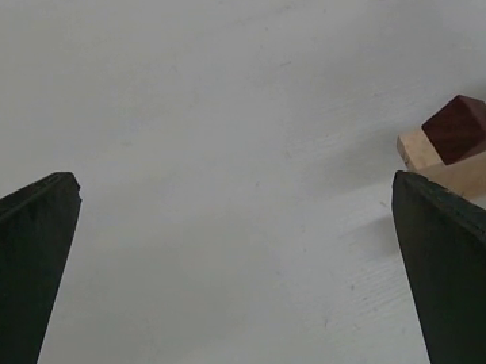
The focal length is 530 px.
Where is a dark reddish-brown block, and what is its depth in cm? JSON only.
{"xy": [462, 130], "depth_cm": 29.1}
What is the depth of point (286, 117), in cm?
42.7
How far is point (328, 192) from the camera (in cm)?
38.8
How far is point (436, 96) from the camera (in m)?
0.42
